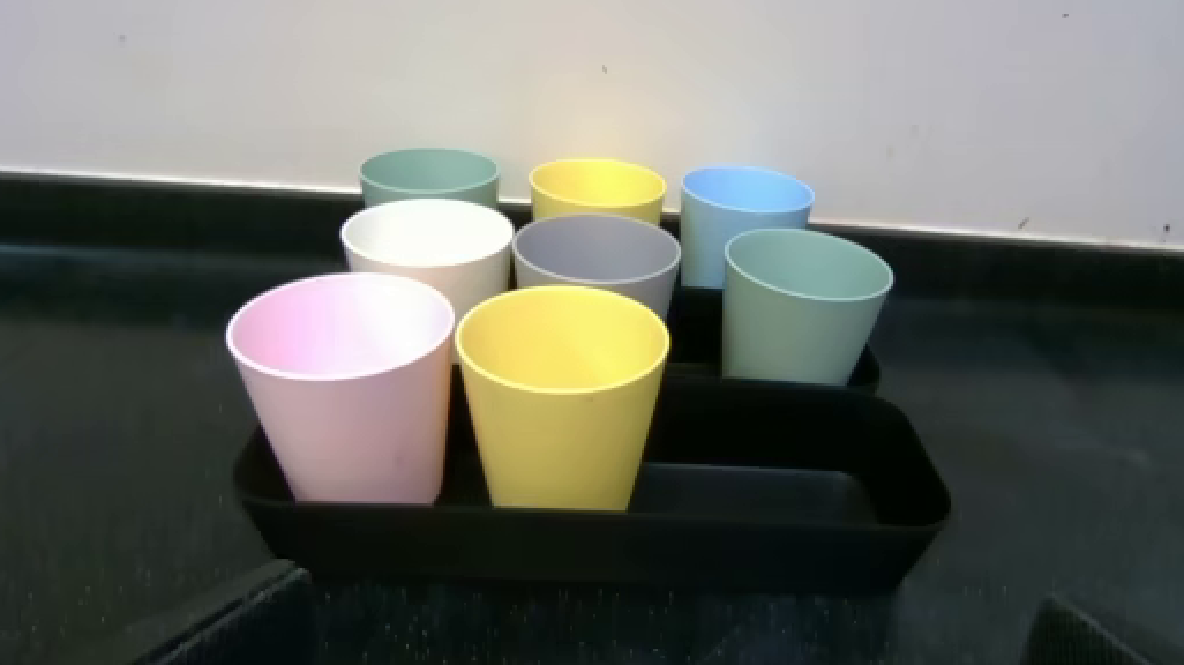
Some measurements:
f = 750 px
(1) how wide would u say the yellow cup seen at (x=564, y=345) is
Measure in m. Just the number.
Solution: 0.063
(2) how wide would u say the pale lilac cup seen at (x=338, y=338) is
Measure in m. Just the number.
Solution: 0.065
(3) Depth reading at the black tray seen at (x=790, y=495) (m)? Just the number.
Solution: 0.334
